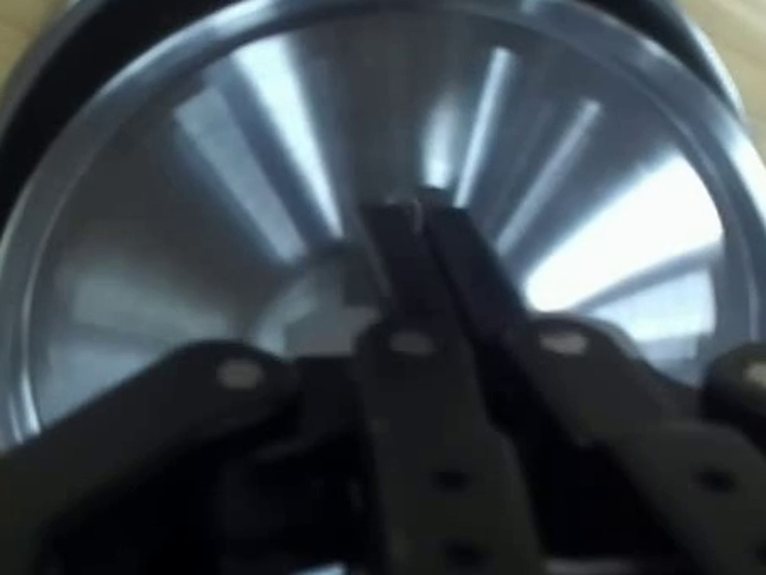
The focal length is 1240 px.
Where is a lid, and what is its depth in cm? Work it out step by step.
Location: (372, 86)
Endpoints: (9, 224), (756, 154)
Size in the image = √((756 - 9)² + (224 - 154)²) = 750 px
Real size ≈ 10.6 cm
Depth = focal length · real size / size in the image = 1240 · 10.6 / 750 = 17.5 cm
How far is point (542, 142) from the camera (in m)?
0.173
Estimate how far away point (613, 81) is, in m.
0.172
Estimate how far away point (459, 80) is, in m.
0.171
